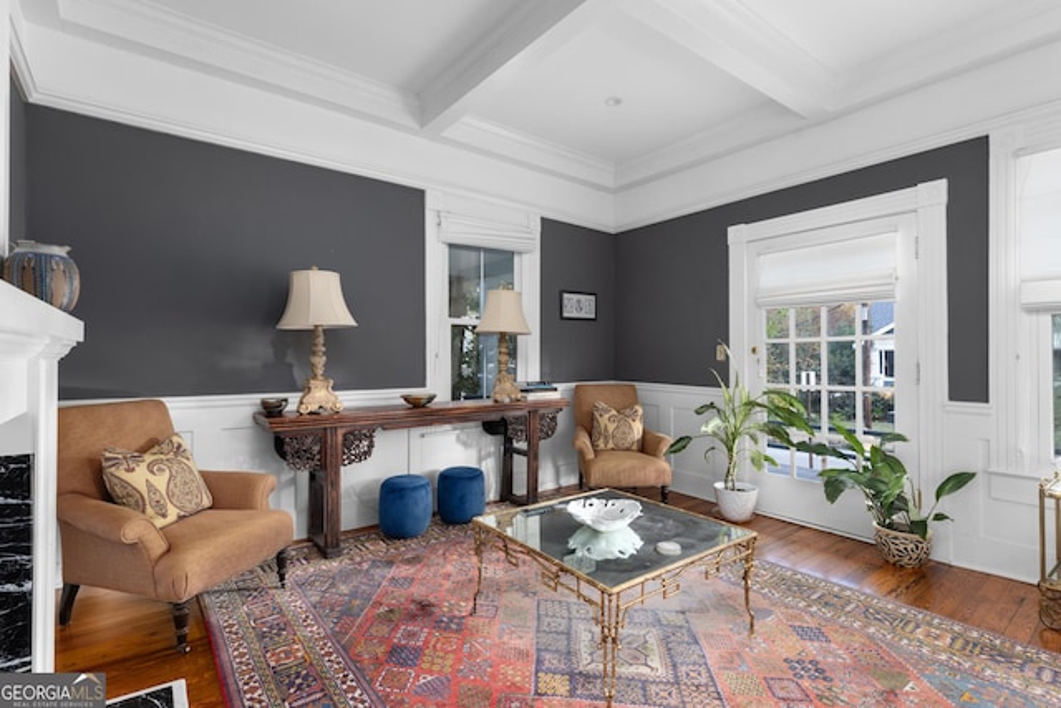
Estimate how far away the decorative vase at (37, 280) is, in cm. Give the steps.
Edges: (2, 276), (80, 276)
Physical size ≈ 26.2 cm
Size in the image = 80 − 2 = 78 px
Focal length ≈ 530 px
Distance from the camera = focal length × physical size ÷ size in the image = 530 × 26.2 ÷ 78 = 178.0 cm
